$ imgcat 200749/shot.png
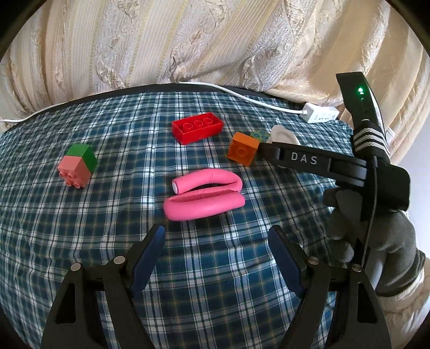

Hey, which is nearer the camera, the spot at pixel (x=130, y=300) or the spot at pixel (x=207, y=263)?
The spot at pixel (x=130, y=300)
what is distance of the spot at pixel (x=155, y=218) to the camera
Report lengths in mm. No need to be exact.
142 mm
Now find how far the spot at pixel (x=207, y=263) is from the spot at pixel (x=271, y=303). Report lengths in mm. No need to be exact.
70 mm
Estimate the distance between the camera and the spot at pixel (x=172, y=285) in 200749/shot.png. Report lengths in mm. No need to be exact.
110 mm
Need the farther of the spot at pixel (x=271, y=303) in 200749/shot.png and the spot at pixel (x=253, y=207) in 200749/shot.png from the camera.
The spot at pixel (x=253, y=207) in 200749/shot.png
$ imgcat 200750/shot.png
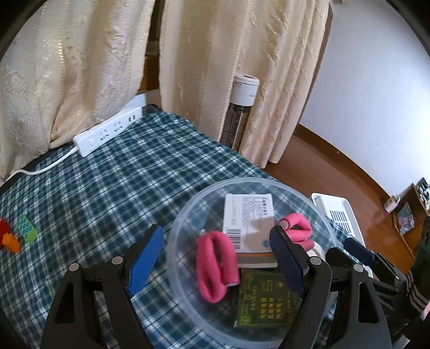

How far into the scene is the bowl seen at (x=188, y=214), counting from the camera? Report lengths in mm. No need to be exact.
186 mm
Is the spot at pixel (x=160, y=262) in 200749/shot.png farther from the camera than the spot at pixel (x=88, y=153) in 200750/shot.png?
No
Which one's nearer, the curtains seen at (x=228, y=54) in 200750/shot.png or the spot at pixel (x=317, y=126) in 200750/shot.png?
The curtains seen at (x=228, y=54) in 200750/shot.png
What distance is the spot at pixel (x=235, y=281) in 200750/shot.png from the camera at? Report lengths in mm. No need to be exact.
136 mm
